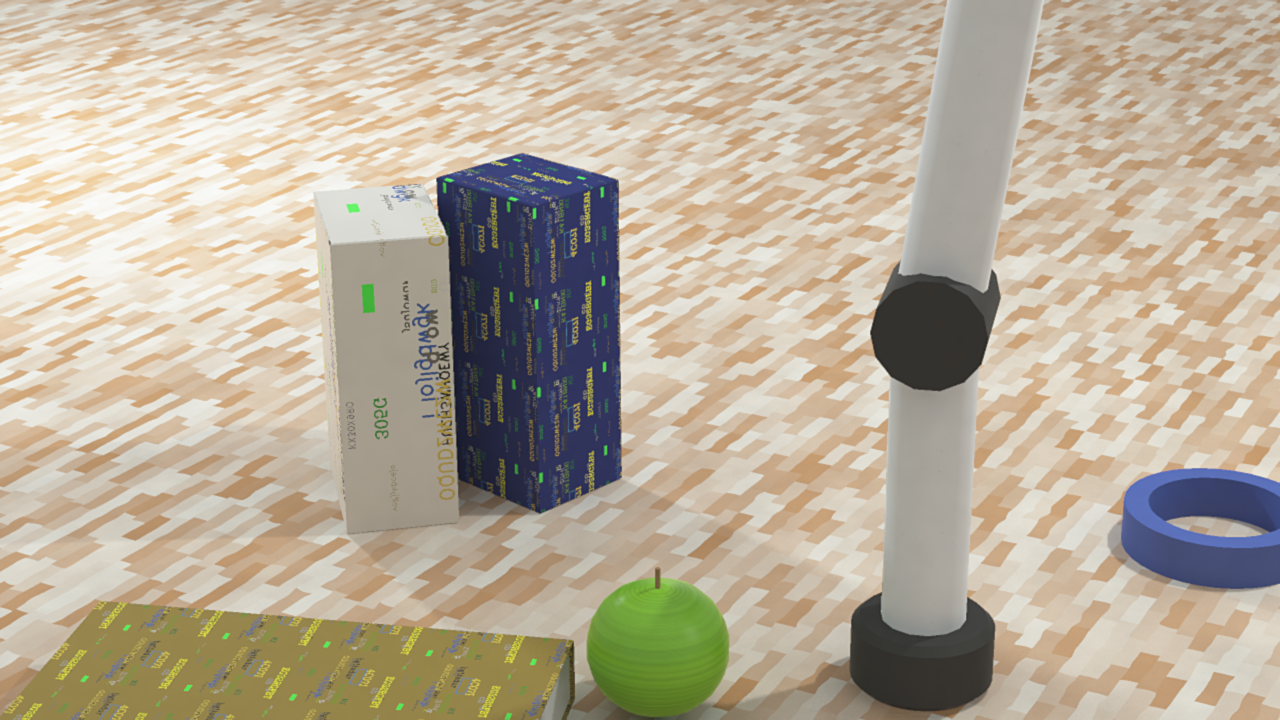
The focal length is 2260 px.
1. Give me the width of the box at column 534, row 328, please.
roughly 0.10 m
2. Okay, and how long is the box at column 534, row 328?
roughly 0.20 m
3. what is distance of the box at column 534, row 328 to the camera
roughly 1.24 m
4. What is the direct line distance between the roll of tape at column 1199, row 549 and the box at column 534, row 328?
roughly 0.38 m
